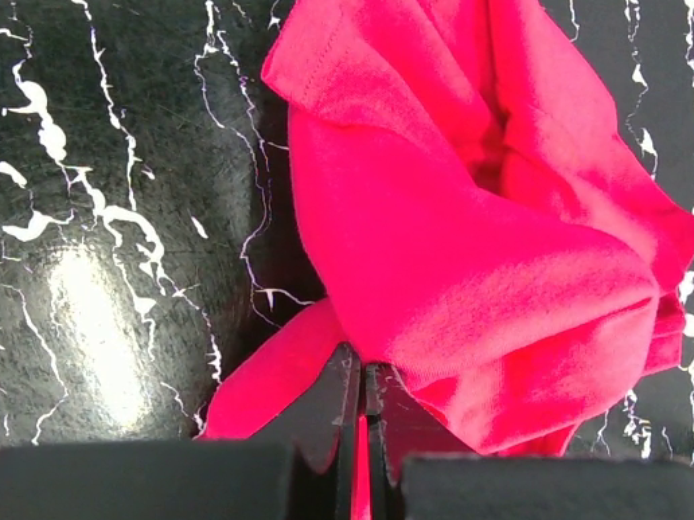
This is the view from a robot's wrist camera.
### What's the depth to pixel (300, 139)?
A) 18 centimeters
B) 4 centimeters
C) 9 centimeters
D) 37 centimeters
A

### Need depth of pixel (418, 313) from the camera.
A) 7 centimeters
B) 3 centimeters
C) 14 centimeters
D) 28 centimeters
C

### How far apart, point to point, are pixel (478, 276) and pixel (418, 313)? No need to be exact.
2 centimeters

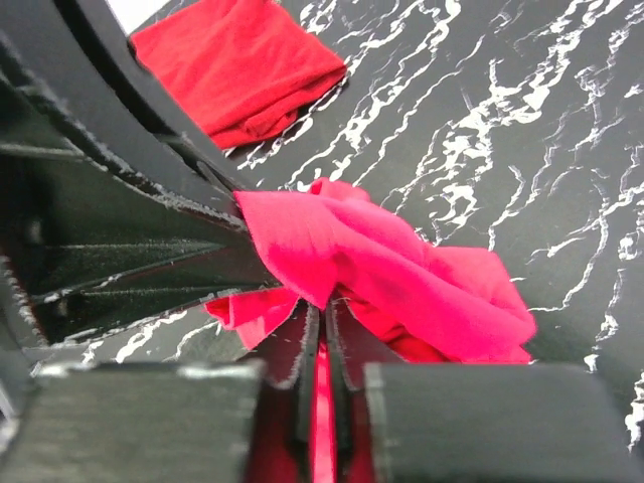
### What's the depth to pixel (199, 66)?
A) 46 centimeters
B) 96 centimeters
A

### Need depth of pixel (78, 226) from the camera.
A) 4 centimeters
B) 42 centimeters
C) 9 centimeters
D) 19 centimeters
C

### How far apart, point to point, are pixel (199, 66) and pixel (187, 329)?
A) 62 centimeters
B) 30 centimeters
B

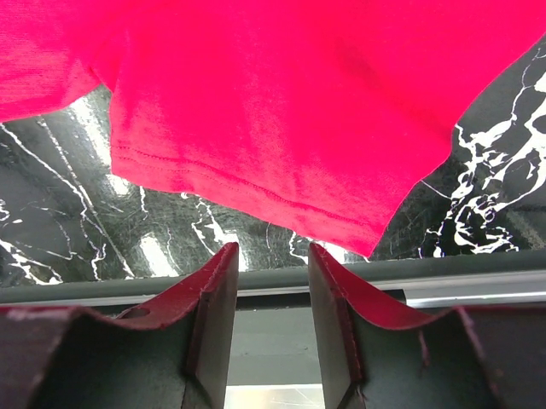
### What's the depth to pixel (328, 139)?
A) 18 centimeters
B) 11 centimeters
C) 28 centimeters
A

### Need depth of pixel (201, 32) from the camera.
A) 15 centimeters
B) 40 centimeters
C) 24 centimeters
A

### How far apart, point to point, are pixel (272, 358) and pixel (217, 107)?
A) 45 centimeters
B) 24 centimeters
B

